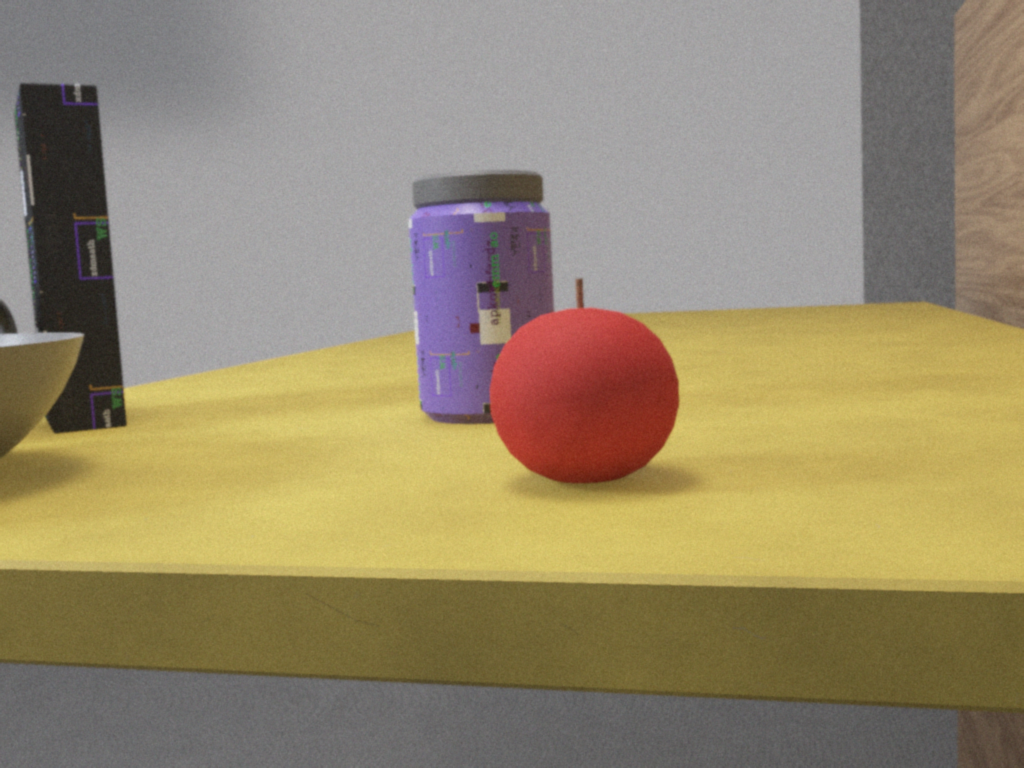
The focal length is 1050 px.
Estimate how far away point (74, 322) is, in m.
0.55
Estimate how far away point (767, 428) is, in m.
0.45
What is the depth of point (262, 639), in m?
0.27
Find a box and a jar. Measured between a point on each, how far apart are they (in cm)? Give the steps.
Box: pixel (71, 246), depth ≈ 54.6 cm
Jar: pixel (474, 281), depth ≈ 49.6 cm
Difference in the image plane ≈ 21.2 cm
Depth difference = 54.6 - 49.6 = 5.0 cm
Total distance = sqrt(difference in the image plane^2 + depth difference^2) = sqrt(21.2^2 + 5.0^2) = 21.8 cm
